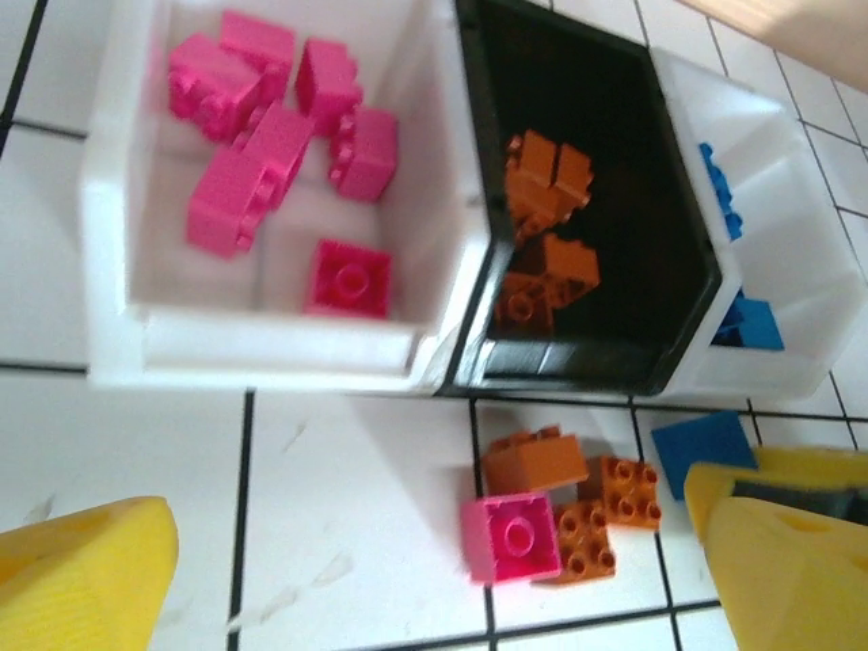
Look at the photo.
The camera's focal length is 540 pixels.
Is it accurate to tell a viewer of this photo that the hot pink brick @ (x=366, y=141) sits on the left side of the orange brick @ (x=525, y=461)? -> Yes.
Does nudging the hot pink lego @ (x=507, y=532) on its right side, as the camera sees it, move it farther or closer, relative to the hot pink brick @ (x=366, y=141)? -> Closer.
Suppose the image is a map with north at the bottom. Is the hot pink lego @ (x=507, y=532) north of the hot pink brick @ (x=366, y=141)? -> Yes.
